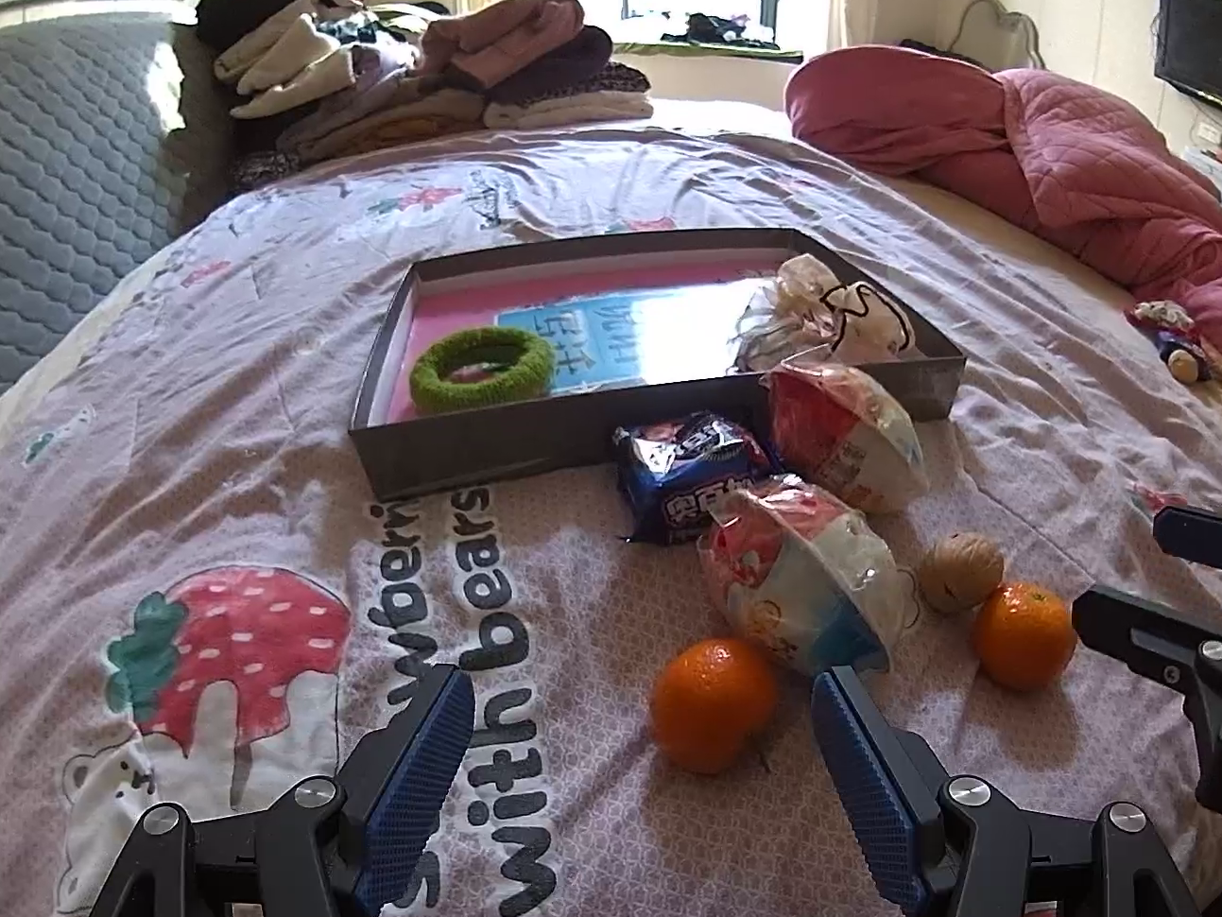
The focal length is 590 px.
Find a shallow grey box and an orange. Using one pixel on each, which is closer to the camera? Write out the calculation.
Shallow grey box: pixel (419, 455), depth: about 23.0 cm
Orange: pixel (717, 693), depth: about 14.6 cm
Depths: 14.6 < 23.0
Closer to the camera: orange
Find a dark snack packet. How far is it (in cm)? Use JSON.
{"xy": [676, 467], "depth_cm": 20.2}
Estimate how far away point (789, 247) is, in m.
0.423
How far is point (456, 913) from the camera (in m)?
0.121
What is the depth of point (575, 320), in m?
0.347
